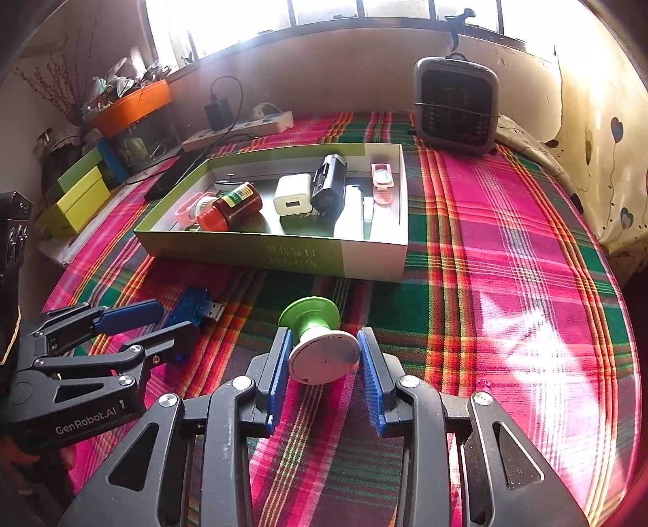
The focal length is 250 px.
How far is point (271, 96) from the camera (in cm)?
45.5
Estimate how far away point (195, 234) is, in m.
0.168
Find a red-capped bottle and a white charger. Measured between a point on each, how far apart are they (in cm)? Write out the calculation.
Red-capped bottle: pixel (235, 207), depth ≈ 20.0 cm
White charger: pixel (291, 194), depth ≈ 20.6 cm
Offset across the image ≈ 4.9 cm
Depth offset = 20.6 − 20.0 = 0.6 cm
Distance = √(offset across the image² + depth offset²) = √(4.9² + 0.6²) = 4.9 cm
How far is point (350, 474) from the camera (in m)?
0.090
